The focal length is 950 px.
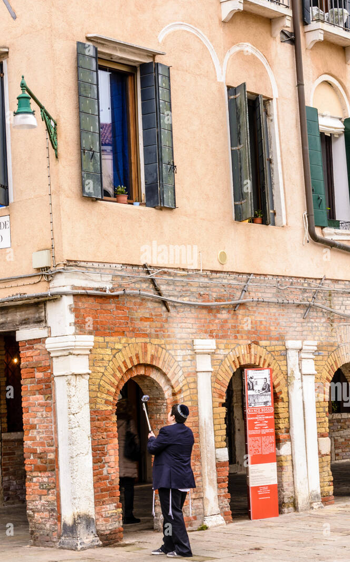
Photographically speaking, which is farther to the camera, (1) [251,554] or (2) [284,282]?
(2) [284,282]

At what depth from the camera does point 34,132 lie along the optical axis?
38.5 feet

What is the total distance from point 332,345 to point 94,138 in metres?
5.86

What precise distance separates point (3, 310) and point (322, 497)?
19.6 feet

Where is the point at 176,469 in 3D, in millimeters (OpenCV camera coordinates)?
(12, 2085, 10534)

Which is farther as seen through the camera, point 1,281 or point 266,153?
point 266,153

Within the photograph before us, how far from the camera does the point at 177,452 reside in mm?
10573

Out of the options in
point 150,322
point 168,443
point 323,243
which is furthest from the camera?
point 323,243

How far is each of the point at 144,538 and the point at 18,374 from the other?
5366 millimetres

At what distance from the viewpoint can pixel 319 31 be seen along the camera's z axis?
606 inches

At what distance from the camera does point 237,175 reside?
13.6 meters

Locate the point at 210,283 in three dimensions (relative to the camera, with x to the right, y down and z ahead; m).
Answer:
(0.50, 0.03, 13.25)

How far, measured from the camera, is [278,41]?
15.1 m

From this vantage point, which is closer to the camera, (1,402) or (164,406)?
(164,406)

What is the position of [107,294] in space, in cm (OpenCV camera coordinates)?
(-82, 17, 1171)

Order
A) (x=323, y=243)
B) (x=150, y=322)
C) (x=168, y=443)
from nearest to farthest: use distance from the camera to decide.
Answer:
1. (x=168, y=443)
2. (x=150, y=322)
3. (x=323, y=243)

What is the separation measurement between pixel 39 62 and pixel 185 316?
12.7ft

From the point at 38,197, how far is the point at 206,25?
402cm

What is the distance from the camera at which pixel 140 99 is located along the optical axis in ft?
41.9

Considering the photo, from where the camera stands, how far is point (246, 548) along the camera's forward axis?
11064mm

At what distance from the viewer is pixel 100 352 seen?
1166 cm

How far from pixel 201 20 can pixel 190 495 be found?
664 cm

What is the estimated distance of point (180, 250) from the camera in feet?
42.3
